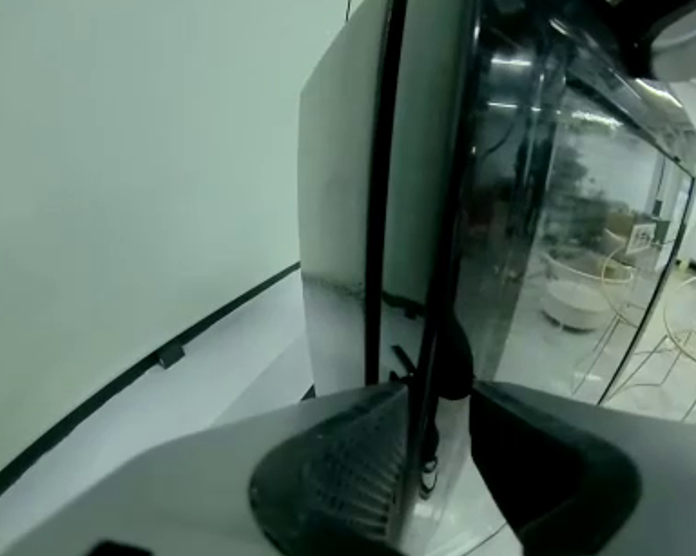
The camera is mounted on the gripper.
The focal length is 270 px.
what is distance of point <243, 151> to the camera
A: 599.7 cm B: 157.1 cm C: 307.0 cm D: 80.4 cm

D: 80.4 cm

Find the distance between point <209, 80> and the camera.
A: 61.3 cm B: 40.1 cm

A: 61.3 cm

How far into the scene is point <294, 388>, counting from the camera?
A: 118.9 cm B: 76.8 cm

B: 76.8 cm

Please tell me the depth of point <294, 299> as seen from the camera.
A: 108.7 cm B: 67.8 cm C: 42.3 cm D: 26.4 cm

A: 108.7 cm

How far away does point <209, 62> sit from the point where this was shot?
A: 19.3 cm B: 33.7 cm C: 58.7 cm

C: 58.7 cm

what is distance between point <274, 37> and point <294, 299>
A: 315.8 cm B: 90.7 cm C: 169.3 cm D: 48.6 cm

B: 90.7 cm

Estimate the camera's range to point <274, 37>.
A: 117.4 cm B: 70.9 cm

B: 70.9 cm

